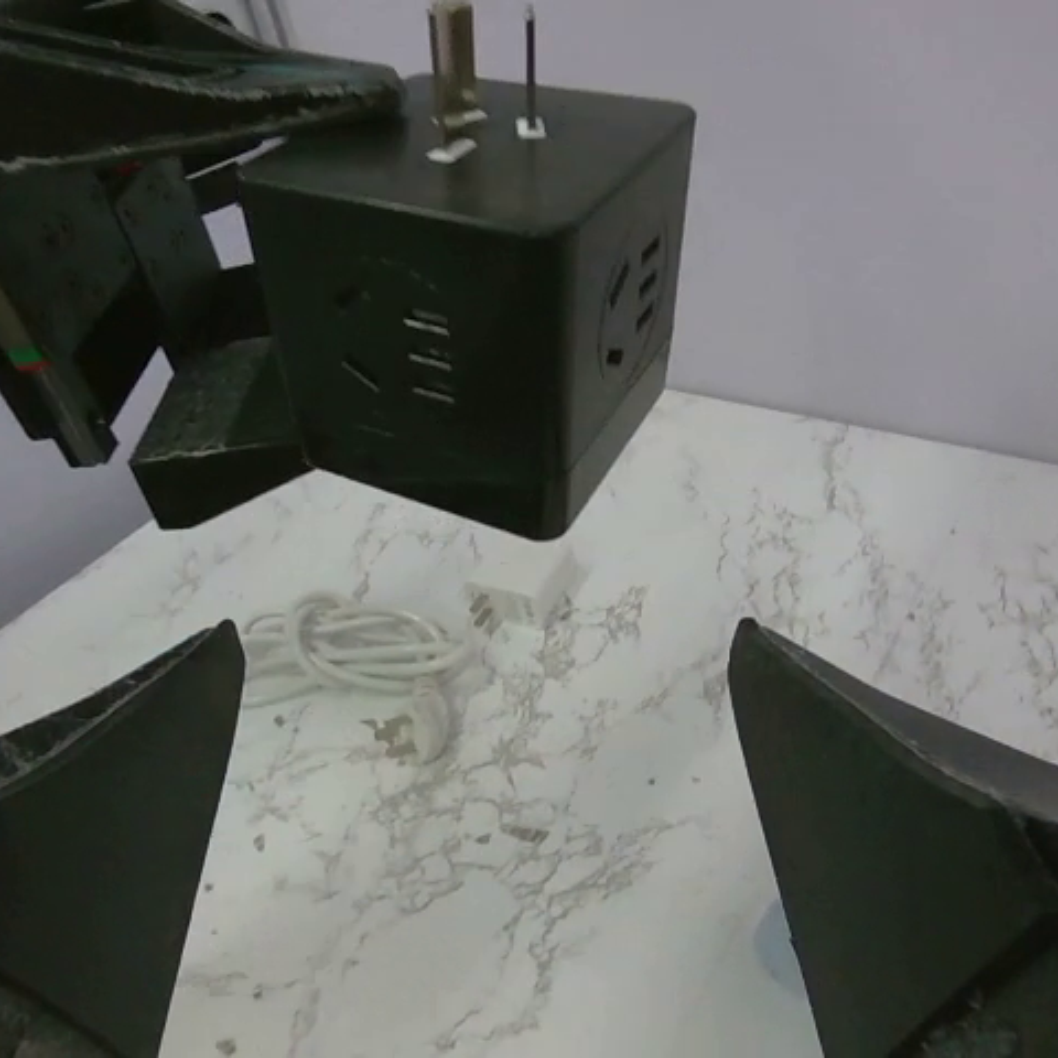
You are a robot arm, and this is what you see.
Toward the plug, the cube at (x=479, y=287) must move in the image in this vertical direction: down.
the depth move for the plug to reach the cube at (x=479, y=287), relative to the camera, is closer
